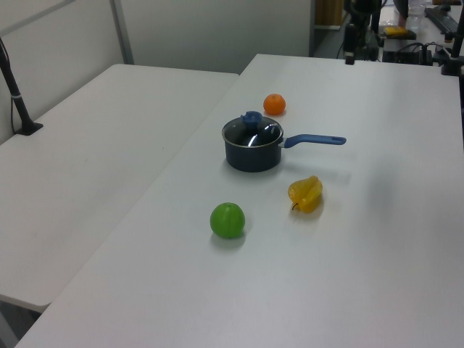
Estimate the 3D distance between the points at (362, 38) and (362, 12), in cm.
12.5
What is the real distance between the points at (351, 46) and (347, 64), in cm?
5.8
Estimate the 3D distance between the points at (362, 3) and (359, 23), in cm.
4.3
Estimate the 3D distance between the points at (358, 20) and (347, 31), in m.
0.037
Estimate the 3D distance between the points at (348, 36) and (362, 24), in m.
0.053
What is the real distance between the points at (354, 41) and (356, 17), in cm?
5.3
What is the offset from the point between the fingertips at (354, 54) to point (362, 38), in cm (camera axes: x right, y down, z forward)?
2.2, -4.2, 1.1
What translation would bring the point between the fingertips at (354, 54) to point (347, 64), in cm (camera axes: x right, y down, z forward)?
-2.5, 3.0, -3.0
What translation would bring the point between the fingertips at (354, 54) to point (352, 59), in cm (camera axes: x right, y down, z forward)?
-1.7, 2.4, -4.5
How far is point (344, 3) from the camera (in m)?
0.976
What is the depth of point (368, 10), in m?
0.956
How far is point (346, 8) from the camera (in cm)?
97.3
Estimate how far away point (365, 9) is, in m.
0.953
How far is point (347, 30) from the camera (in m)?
0.962
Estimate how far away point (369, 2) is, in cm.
94.5
